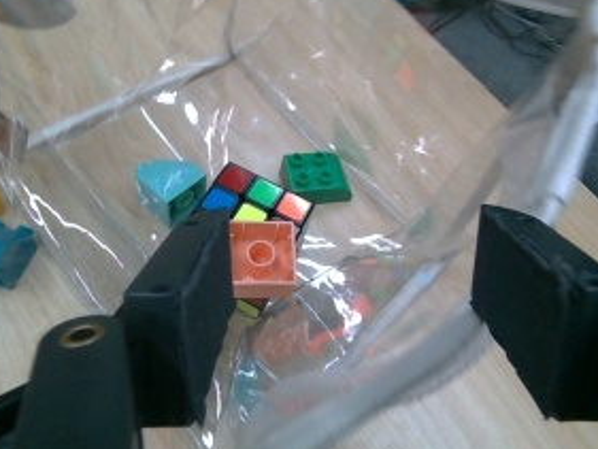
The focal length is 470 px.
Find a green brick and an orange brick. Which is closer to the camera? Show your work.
Green brick: pixel (318, 175), depth ≈ 31.7 cm
Orange brick: pixel (262, 258), depth ≈ 21.8 cm
Compare the depths: 21.8 < 31.7
Closer: orange brick
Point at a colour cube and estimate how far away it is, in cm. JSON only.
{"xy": [260, 194], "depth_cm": 25.4}
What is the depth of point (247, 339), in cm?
26.7
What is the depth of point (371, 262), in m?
0.31
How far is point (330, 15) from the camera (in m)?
0.45
